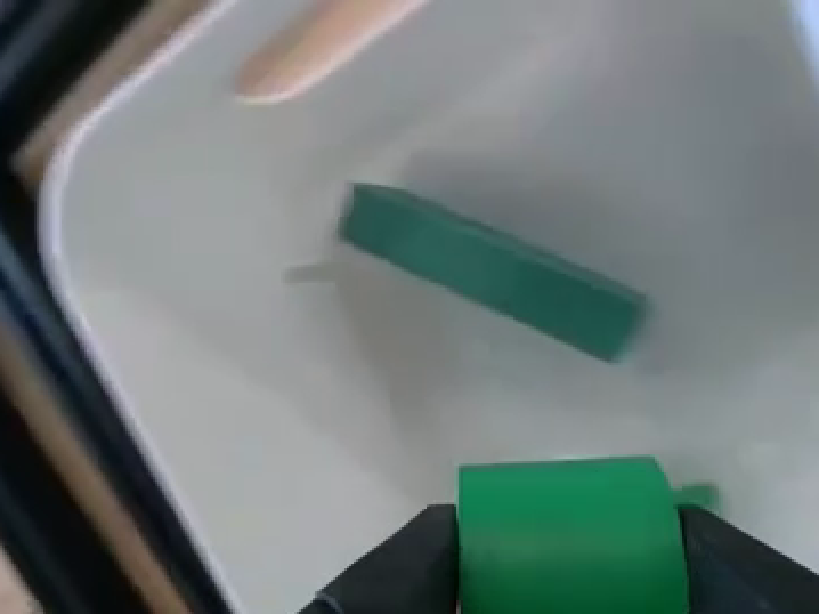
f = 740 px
What would you say the width of the green bar is? -> 0.018 m
What depth does the camera see the green block at? -> 0.096 m
What's the z-distance of the green bar from the camera? -> 0.171 m
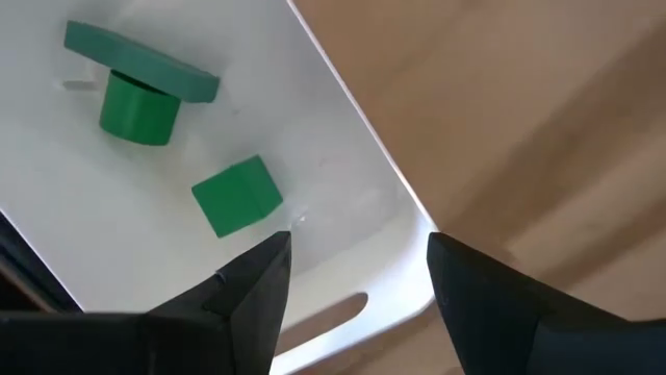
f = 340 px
What would you say the width of the green cube is? -> 0.042 m
What depth does the camera see the green cylinder at? -> 0.180 m
What's the z-distance of the green cube from the camera? -> 0.184 m
